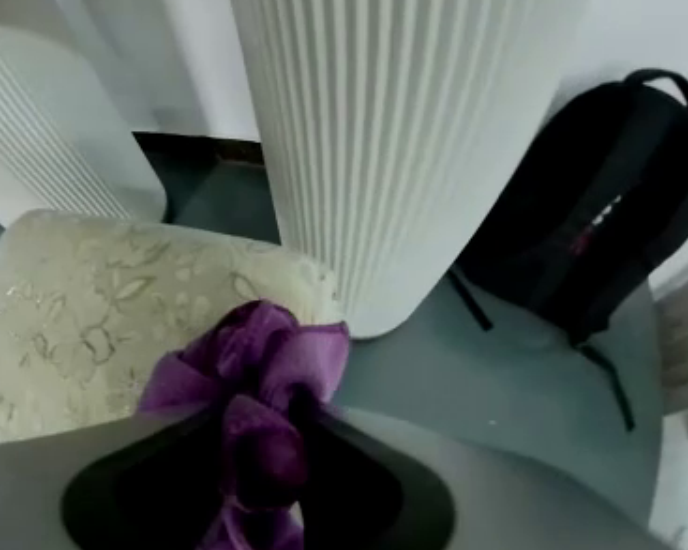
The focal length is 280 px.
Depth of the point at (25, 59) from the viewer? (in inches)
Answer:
7.2
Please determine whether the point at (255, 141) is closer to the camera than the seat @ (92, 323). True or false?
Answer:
False
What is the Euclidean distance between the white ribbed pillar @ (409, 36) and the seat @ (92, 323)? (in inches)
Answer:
9.8
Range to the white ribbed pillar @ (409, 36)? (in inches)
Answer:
5.2
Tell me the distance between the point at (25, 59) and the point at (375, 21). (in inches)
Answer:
20.8
